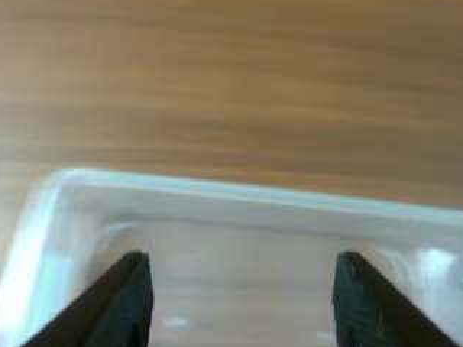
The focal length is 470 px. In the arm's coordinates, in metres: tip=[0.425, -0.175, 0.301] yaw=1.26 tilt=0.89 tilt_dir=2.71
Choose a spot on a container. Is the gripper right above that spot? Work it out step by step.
Container: at (242, 243)
Where the gripper would land: (191, 305)
Error right in the picture ≈ 0.041 m
Error up in the picture ≈ 0.050 m
Picture right, in the arm's axes = (cos(yaw), sin(yaw)) = (cos(1.26), sin(1.26)) = (0.306, 0.952)
Picture up, in the arm's axes = (-sin(yaw), cos(yaw)) = (-0.952, 0.306)
Move = error right × picture right + error up × picture up = 0.041 × (0.306, 0.952) + 0.050 × (-0.952, 0.306) = (-0.035, 0.054) m
New position = tip + move = (0.425, -0.175) + (-0.035, 0.054) = (0.390, -0.121) m
Length of the move = √((-0.035)² + 0.054²) = 0.064 m
Lined up (within 0.02 m)? 0.064 ≥ 0.02, so no
